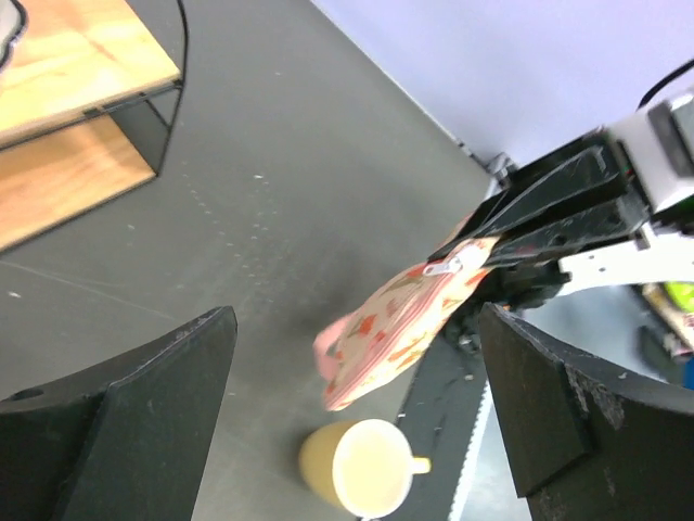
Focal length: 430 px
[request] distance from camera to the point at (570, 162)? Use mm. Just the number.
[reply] 253
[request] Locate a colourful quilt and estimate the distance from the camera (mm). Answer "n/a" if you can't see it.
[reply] n/a
